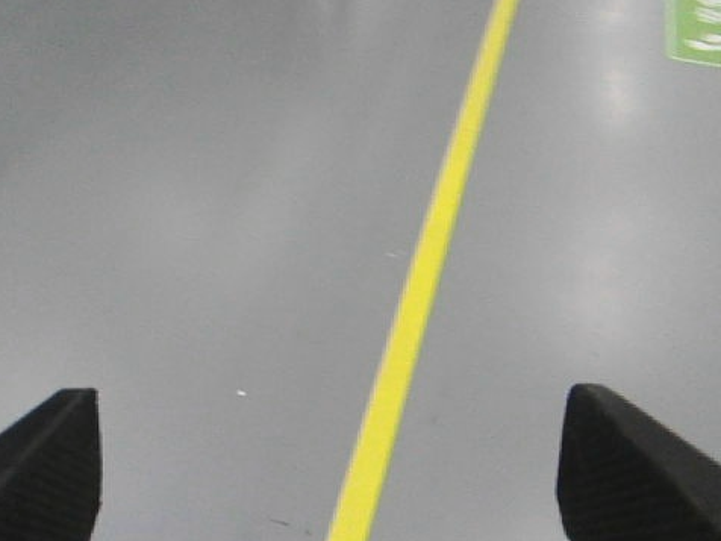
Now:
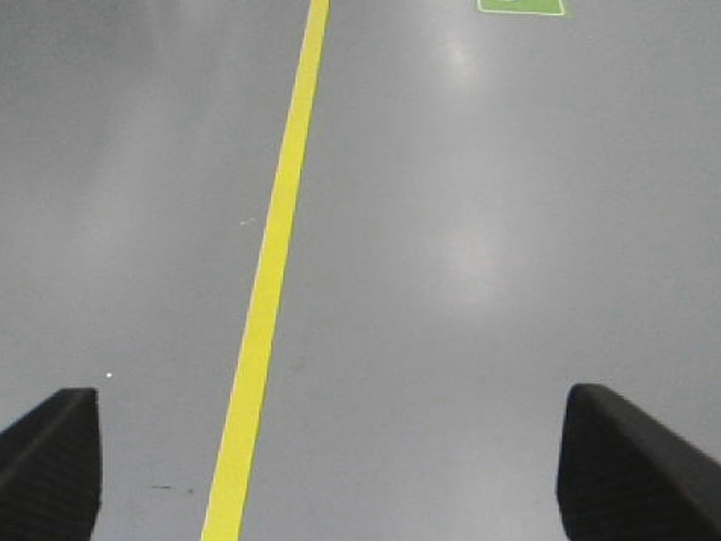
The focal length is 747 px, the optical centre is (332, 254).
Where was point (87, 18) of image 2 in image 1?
[262, 23]
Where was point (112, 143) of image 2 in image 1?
[271, 152]
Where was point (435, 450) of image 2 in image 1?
hidden
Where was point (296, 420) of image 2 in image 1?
[423, 478]
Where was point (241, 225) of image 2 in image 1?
[389, 256]
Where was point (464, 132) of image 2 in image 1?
[639, 189]
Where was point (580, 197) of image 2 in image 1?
out of view
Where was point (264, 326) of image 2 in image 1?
[401, 369]
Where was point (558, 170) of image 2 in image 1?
out of view
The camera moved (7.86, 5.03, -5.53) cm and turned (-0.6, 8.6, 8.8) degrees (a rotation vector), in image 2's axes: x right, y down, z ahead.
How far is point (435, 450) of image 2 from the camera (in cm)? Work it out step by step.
Same point in image 1: hidden, so can't triangulate
Depth ~ 123.0 cm
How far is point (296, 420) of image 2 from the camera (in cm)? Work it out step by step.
Same point in image 1: (423, 478)
Lens distortion: small
Corrected for the turn = (423, 478) rotated by (0.6, -8.6, -8.8) degrees = (343, 459)
Shift in x = 343 - 296 = 47 px
Pixels from centre = 343 - 332 = 11 px
Depth = (focal length * move right - pixels from centre * move ahead) / shift = (747 * 7.86 - 11 * (-5.53)) / 47 = (5871.42 - (-60.83)) / 47 = 5932.25 / 47 = 126.2 cm
